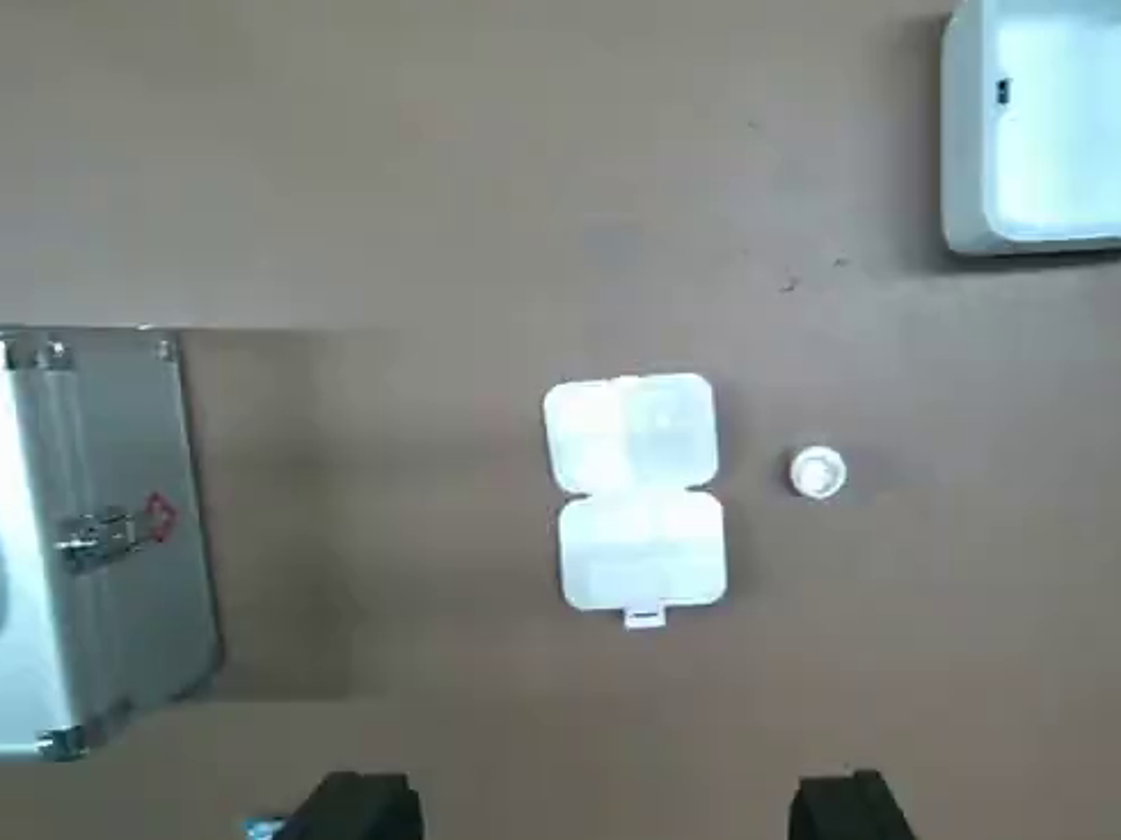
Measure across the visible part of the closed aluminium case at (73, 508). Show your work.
Actual span: about 24.7 cm
Endpoints: (73, 328), (73, 756)
Span in the image = 756 - 328 = 428 px
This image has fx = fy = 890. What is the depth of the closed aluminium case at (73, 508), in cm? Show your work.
Distance = focal length * actual span / span in the image = 890 * 24.7 / 428 = 51.4 cm
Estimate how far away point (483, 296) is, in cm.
59.2
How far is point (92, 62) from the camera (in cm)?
58.1
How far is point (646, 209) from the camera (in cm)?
57.3
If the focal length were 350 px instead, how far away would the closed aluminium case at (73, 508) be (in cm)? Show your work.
Distance = focal length * actual span / span in the image = 350 * 24.7 / 428 = 20.2 cm
